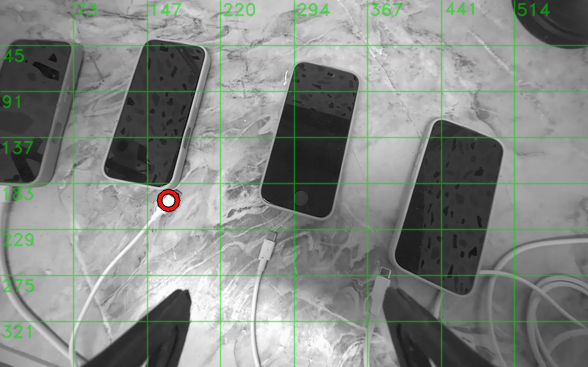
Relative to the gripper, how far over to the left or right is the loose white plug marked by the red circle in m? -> 0.119 meters left.
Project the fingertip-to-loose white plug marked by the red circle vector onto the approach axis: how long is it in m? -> 0.109 meters.
